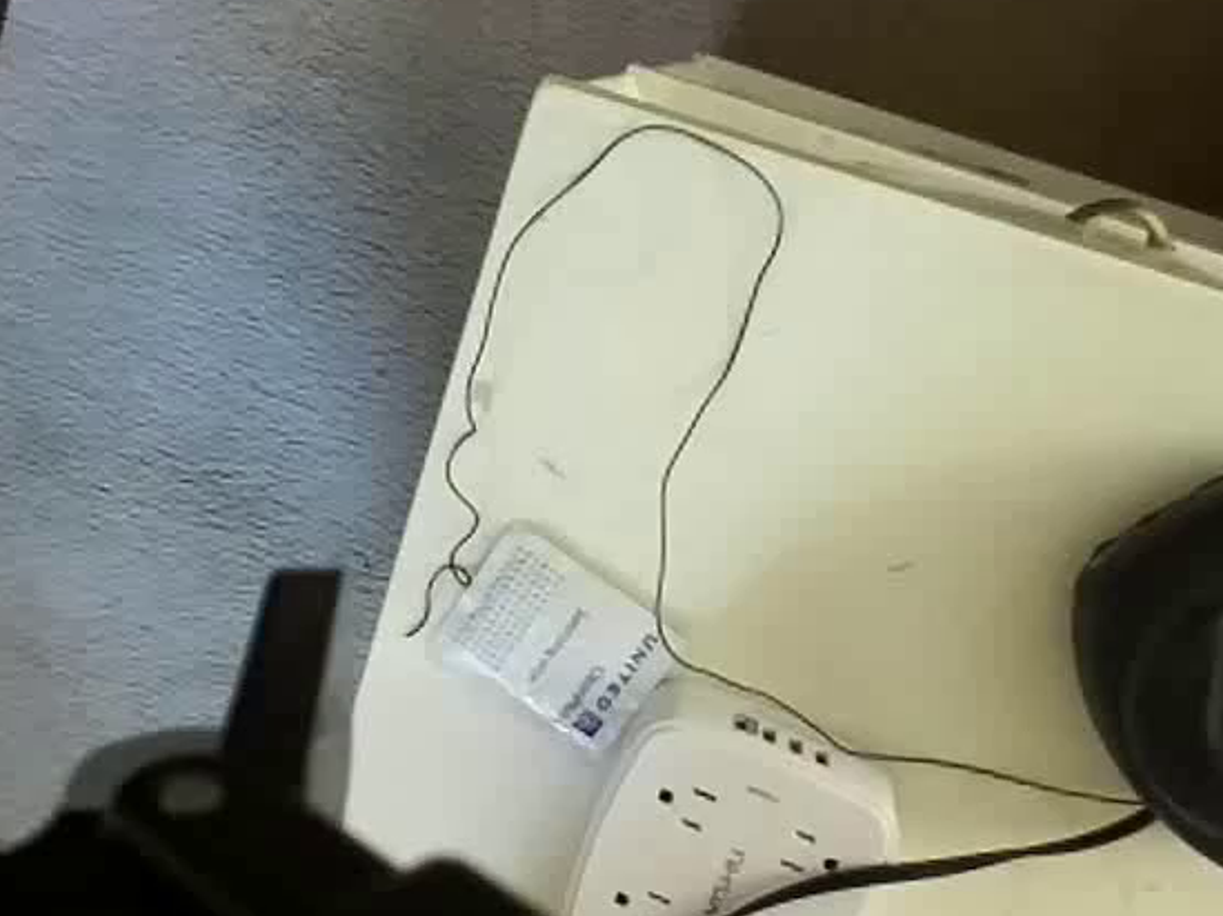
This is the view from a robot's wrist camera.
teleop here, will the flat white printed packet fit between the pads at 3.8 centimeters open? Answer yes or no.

No

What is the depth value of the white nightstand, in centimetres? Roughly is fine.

The camera is 56 centimeters from the white nightstand.

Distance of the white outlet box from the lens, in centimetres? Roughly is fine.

Approximately 58 centimeters.

